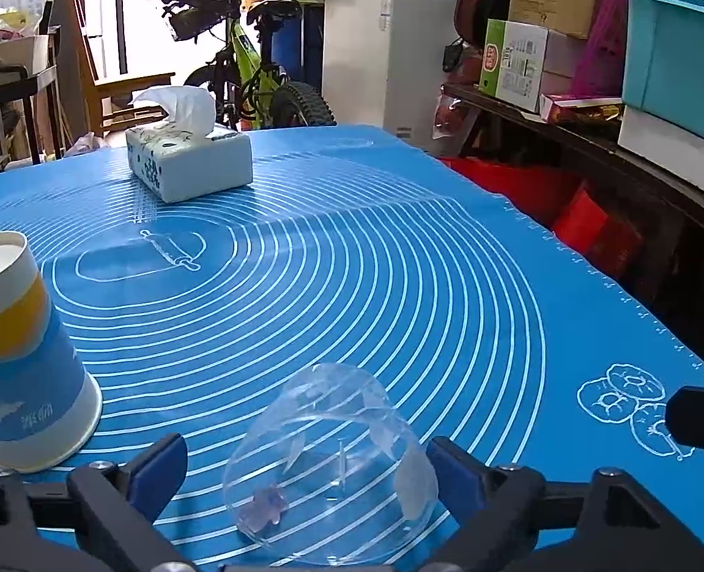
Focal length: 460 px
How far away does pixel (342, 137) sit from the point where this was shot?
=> Roughly 23.6 inches.
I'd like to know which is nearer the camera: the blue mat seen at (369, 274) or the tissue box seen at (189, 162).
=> The blue mat.
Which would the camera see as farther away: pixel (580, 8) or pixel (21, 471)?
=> Pixel (580, 8).
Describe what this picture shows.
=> A gripper's two dark jaws are around a clear plastic cup on a blue mat with white curved lines, with a paper cup, a tissue box and a bicycle also in view.
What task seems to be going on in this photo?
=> Gripping a clear plastic cup
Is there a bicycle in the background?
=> Yes, a bicycle with green parts is in the background.
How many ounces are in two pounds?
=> There are 32 ounces in two pounds.
